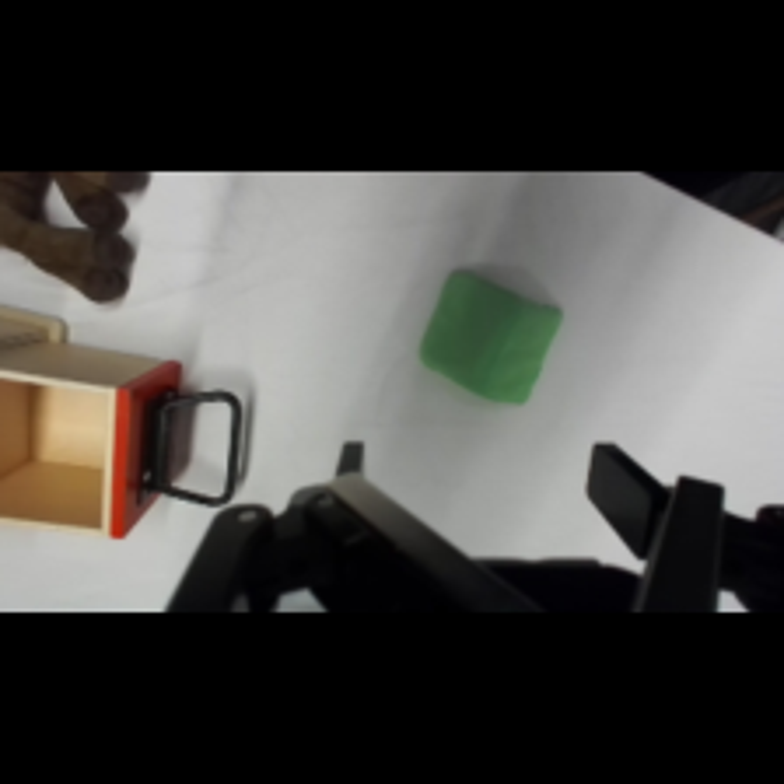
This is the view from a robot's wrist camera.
Operator: will need to grip the green block, how wide is it
1) 0.064m 2) 0.131m 3) 0.045m 4) 0.092m
Robot: 4) 0.092m
Operator: Give me the range from the camera to the brown toy near x=92, y=260.
1) 0.169m 2) 0.313m
Robot: 2) 0.313m
Operator: I'd like to know the distance between the green block near x=484, y=337 and the brown toy near x=92, y=260.
1) 0.295m 2) 0.151m
Robot: 1) 0.295m
Operator: Estimate the distance between the camera and the green block.
1) 0.610m 2) 0.312m 3) 0.160m 4) 1.193m
Robot: 2) 0.312m
